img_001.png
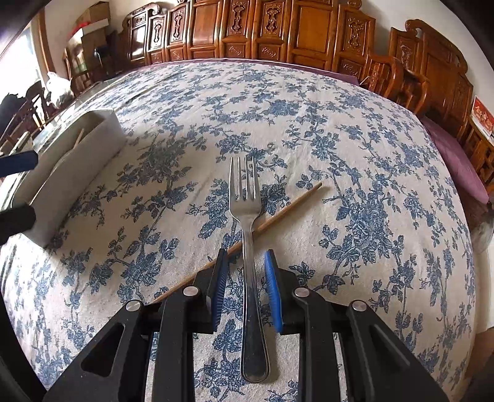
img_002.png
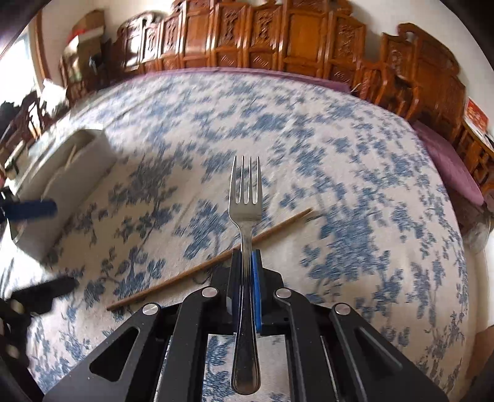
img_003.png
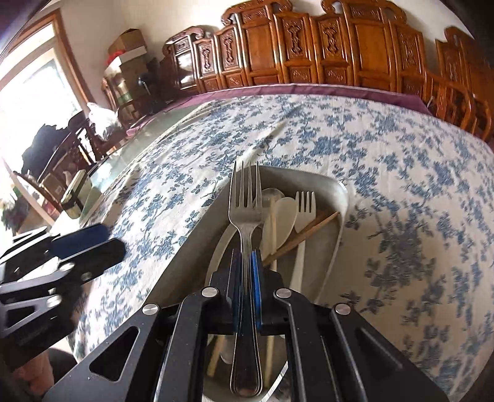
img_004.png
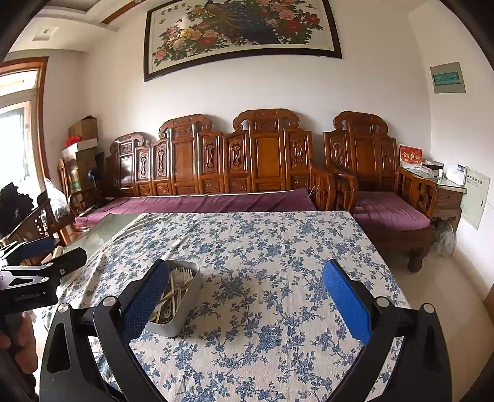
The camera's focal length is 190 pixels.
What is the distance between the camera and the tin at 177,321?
330 mm
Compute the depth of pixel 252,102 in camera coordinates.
1373 mm
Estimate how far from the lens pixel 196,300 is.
427 mm
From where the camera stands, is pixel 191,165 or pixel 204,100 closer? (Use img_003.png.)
pixel 191,165
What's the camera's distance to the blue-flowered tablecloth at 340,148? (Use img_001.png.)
208 mm
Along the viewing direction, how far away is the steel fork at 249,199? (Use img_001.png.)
162 mm
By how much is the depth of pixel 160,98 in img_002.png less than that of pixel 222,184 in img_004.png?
1152 mm
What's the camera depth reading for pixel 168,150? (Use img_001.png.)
209 mm
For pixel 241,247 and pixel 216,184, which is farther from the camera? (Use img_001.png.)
pixel 216,184
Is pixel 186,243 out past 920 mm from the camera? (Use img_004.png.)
no
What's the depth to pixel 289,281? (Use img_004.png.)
466 mm
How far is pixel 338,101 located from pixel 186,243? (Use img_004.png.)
1518 mm
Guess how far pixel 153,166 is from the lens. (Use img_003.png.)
399 mm
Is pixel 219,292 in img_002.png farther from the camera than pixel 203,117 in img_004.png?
no
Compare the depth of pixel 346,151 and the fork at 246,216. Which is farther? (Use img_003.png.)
pixel 346,151
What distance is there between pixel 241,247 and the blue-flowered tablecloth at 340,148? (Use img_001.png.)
172 mm
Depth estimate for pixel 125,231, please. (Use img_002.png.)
162 mm
